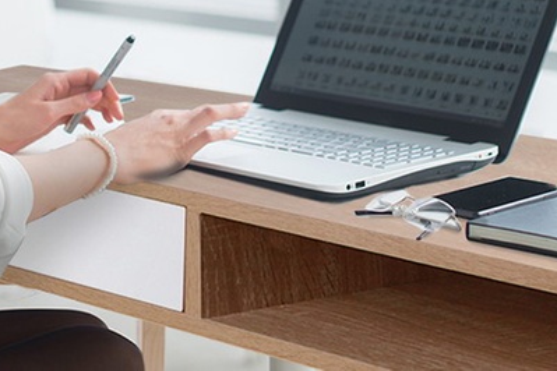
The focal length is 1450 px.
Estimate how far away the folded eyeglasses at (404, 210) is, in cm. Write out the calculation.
Endpoints: (374, 196), (459, 229)
Physical span ≈ 8.4 cm
Apparent span = √((459 - 374)² + (229 - 196)²) = 91 px
Distance = focal length × physical span / apparent span = 1450 × 8.4 / 91 = 133.8 cm
